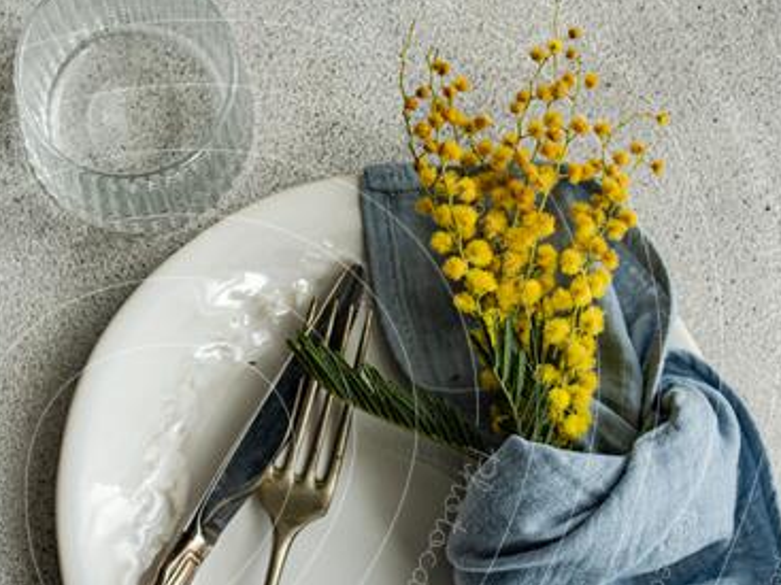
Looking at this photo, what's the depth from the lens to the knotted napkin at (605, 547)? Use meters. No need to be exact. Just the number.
0.52
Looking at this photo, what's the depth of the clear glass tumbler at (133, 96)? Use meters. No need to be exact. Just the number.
0.60
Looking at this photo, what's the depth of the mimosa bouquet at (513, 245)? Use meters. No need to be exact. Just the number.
0.52
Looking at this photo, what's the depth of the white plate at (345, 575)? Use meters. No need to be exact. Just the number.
0.57
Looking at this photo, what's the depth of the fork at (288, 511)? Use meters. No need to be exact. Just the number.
0.56
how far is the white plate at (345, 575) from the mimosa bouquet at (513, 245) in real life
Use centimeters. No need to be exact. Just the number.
11
